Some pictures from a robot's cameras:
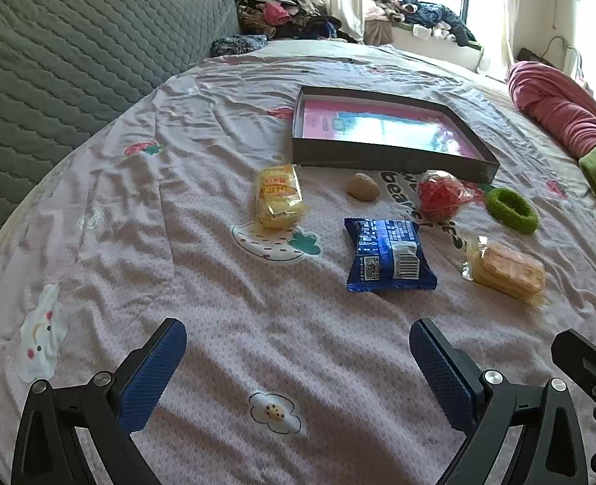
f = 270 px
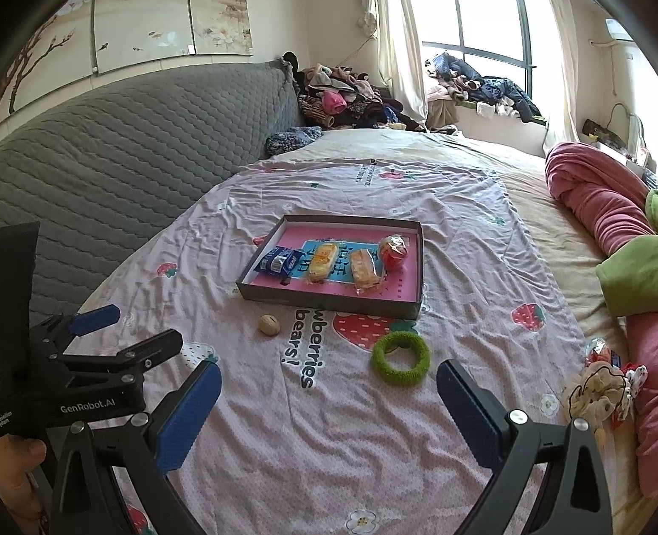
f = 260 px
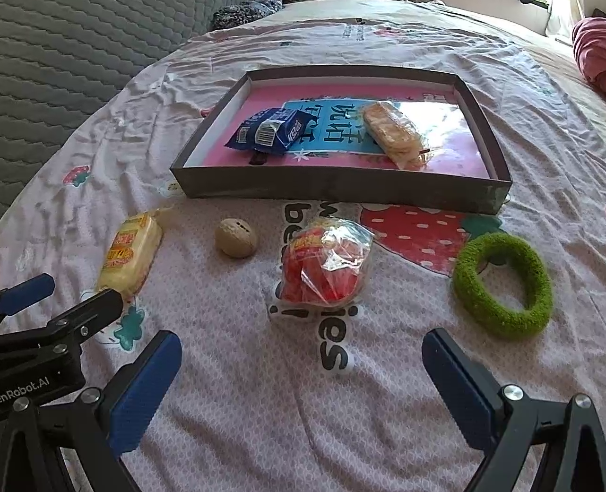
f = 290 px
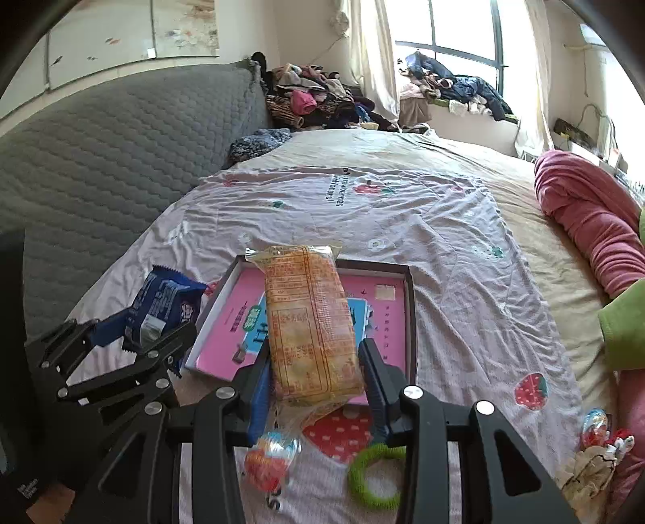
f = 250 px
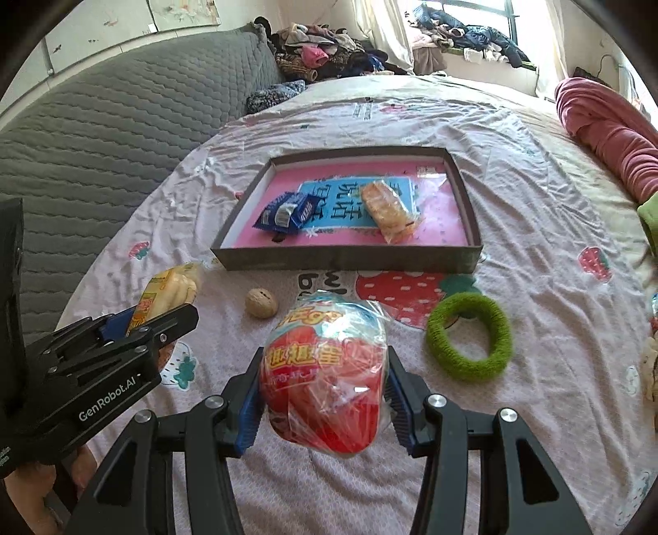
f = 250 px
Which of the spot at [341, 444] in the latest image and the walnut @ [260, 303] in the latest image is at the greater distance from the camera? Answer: the walnut @ [260, 303] in the latest image
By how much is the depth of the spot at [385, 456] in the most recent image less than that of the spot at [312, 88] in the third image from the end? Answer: 22.1 cm
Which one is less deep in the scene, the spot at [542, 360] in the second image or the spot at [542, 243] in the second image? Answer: the spot at [542, 360] in the second image
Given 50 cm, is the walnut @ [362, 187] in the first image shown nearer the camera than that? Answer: yes
